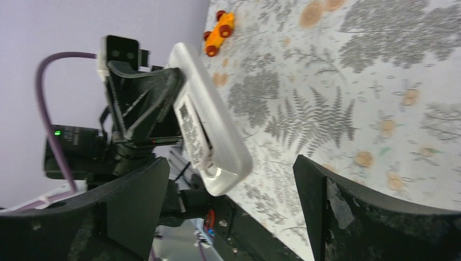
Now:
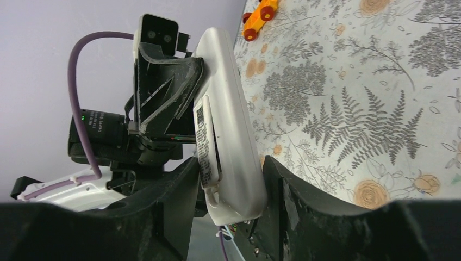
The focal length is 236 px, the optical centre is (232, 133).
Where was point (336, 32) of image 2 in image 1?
[284, 44]
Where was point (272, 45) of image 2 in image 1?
[231, 59]
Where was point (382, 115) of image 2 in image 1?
[326, 108]
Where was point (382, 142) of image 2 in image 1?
[328, 131]
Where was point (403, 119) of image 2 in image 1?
[341, 109]
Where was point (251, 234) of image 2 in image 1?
[229, 236]
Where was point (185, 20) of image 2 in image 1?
[149, 41]
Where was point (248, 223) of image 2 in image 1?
[224, 225]
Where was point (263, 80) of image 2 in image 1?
[227, 90]
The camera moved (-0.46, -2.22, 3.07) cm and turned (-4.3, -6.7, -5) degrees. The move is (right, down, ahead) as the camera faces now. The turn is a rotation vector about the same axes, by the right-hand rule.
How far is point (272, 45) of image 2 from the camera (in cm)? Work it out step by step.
In image 1: (231, 59)
Lens distortion: small
Without the rotation = (231, 59) rotated by (4.3, 6.7, 5) degrees = (267, 40)
Parallax in x = 267 - 272 = -5 px, too small to triangulate
Depth by eye ≈ 46.4 cm
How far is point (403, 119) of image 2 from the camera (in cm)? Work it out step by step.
In image 1: (341, 109)
Lens distortion: small
Without the rotation = (341, 109) rotated by (4.3, 6.7, 5) degrees = (380, 100)
Parallax in x = 380 - 403 = -23 px
Pixels from centre = 380 - 232 = 148 px
Depth = (focal length · move right - pixels from centre · move ahead) / parallax = (236 · (-0.46) - 148 · 3.07) / (-23) = (-108.56 - 454.36) / (-23) = -562.92 / (-23) = 24.5 cm
